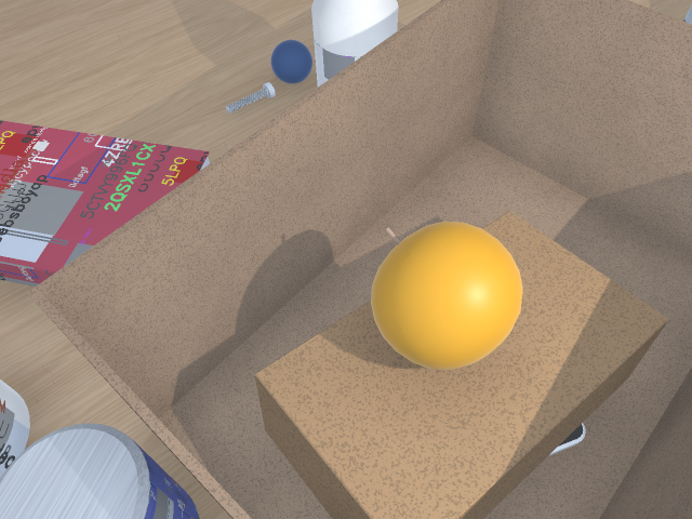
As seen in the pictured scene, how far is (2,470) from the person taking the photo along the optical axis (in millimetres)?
362

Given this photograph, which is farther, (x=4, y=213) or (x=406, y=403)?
(x=4, y=213)

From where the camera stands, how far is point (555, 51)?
0.426 metres

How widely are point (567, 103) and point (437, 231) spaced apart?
0.239 metres

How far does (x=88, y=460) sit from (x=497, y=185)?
1.256 ft

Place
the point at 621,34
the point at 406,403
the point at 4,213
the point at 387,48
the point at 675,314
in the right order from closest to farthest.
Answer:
the point at 406,403 → the point at 387,48 → the point at 621,34 → the point at 675,314 → the point at 4,213

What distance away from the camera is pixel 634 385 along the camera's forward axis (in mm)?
395

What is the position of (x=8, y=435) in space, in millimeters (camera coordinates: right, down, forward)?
(-213, 111, 360)

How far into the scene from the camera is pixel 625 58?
393 millimetres

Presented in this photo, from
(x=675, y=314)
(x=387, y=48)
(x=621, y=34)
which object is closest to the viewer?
(x=387, y=48)

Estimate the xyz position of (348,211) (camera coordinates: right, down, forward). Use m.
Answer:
(0.002, -0.037, 0.434)

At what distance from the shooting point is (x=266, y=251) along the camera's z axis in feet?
1.235

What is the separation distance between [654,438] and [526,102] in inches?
10.73

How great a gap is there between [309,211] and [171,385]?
148 mm

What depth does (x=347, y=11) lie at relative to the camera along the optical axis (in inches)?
15.92

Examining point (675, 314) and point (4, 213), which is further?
point (4, 213)

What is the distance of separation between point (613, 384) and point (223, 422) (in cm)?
25.2

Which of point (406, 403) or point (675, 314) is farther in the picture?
point (675, 314)

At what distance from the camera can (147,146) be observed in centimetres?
50.7

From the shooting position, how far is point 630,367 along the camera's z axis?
35.6 centimetres

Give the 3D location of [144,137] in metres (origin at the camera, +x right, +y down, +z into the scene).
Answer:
(-0.197, -0.119, 0.557)

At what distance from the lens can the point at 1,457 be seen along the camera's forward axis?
357mm

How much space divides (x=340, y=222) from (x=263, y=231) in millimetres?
88
